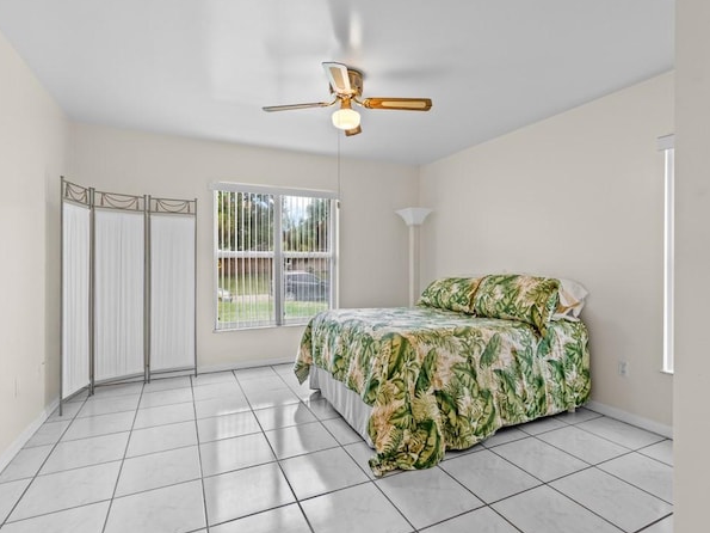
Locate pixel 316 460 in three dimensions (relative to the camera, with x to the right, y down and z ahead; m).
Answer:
(-0.23, 1.18, 2.38)

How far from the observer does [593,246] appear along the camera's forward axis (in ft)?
10.4

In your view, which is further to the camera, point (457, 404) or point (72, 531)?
point (457, 404)

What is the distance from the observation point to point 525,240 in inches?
149

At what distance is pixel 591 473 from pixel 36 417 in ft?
12.1

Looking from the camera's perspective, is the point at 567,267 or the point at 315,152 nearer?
the point at 567,267

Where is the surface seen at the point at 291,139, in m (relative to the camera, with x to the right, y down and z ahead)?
(-0.68, -1.36, 4.11)

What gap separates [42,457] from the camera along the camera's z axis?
2.41 metres

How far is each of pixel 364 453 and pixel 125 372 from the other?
2.61 m

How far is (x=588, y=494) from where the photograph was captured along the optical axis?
80.7 inches

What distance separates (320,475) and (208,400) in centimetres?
160

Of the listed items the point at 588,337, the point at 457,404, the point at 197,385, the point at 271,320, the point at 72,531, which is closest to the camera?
the point at 72,531

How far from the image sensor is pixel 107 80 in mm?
2800

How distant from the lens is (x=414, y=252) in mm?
5167

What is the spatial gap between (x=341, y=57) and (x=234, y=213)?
7.84 feet

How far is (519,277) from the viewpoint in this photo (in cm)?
333

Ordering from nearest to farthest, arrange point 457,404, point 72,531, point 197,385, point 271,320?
point 72,531, point 457,404, point 197,385, point 271,320

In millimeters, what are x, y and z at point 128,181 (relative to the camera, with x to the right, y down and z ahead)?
(-2279, -860, 3860)

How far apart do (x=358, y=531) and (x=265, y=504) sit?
500 mm

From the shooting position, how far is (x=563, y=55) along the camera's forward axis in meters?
2.47

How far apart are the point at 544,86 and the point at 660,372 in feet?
7.35

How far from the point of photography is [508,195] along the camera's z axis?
397 centimetres

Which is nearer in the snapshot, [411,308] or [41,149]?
[41,149]
